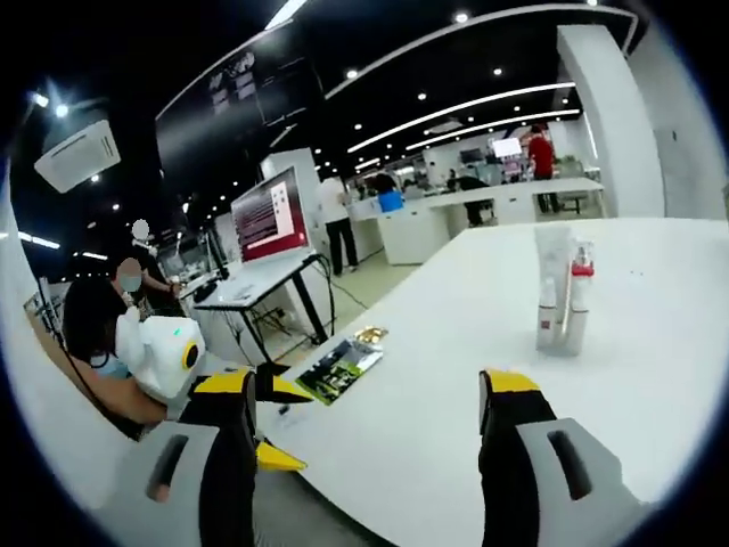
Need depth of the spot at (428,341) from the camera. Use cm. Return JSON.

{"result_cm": 43}

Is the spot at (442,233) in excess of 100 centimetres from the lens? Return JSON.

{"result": true}

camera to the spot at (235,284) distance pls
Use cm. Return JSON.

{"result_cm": 58}

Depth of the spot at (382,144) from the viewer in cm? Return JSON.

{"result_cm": 522}

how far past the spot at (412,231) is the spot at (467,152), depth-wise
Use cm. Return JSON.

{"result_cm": 200}

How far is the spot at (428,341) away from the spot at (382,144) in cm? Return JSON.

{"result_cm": 573}

